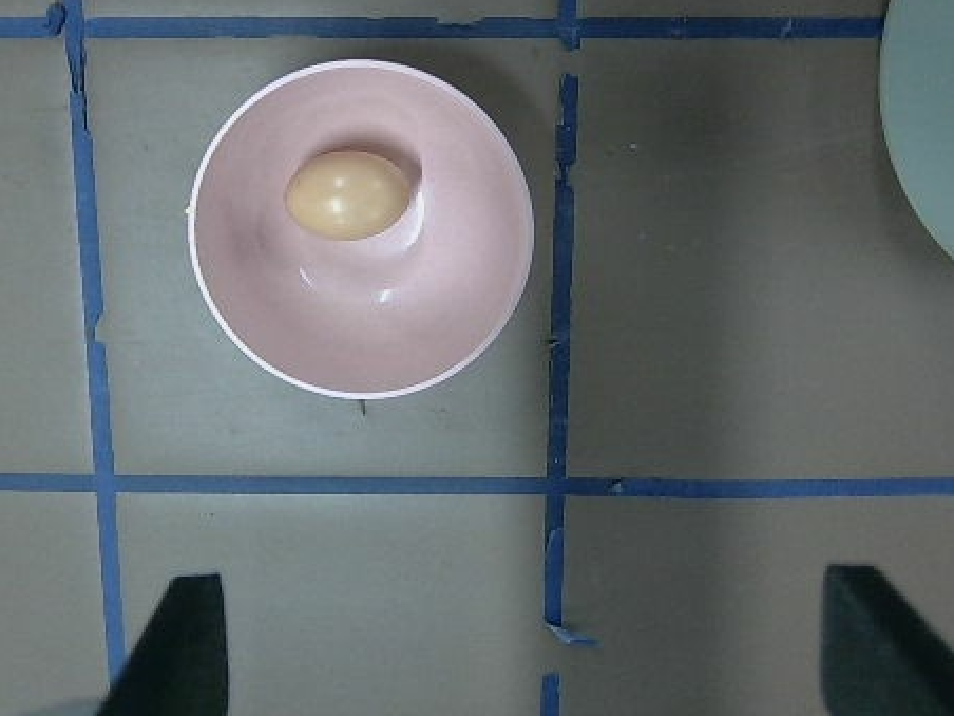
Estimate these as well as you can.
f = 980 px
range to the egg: 45.0cm
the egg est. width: 5.8cm
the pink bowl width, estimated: 14.8cm
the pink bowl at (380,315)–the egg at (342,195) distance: 6.7cm
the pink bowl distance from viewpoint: 48.1cm
